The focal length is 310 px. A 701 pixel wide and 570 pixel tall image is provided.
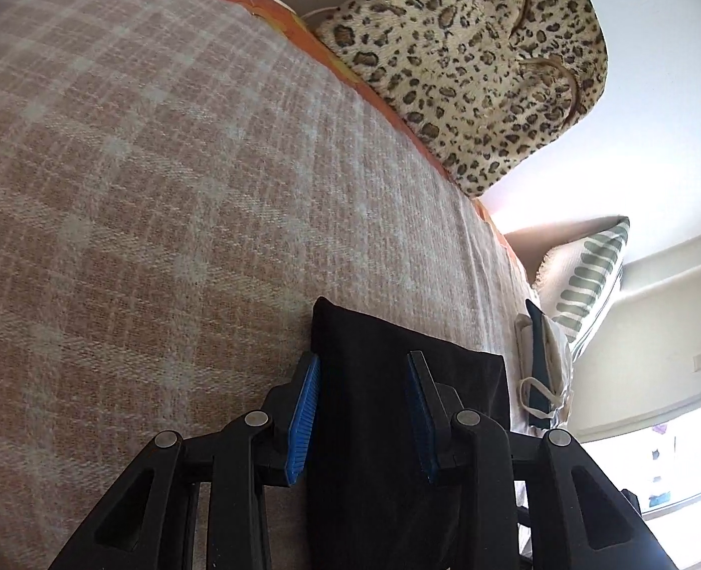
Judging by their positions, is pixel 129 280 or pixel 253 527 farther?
pixel 129 280

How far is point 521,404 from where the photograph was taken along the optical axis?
0.377 meters

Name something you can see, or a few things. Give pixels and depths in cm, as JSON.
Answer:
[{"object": "black garment", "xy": [392, 423], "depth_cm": 13.8}, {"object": "striped pillow", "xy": [588, 277], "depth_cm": 74.5}]

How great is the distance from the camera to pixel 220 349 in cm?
10.7

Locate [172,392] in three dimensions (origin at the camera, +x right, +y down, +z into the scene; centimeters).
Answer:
(-6.1, 3.6, 8.8)

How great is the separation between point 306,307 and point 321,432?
58mm

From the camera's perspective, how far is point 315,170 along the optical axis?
0.578 ft

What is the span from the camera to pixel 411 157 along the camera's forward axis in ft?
0.991

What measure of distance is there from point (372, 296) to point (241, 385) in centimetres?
9.8

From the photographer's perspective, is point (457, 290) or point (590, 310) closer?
point (457, 290)

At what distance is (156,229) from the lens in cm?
9.8

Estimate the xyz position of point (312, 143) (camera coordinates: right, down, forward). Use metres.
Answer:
(-0.025, -0.090, 0.182)

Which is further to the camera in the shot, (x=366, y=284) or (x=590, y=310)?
(x=590, y=310)

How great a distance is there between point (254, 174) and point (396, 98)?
249mm

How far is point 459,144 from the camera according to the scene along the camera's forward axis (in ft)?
1.233

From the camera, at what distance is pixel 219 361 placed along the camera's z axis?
105 millimetres

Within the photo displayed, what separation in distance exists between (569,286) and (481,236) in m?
0.602

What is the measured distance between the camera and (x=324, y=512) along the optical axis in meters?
0.103
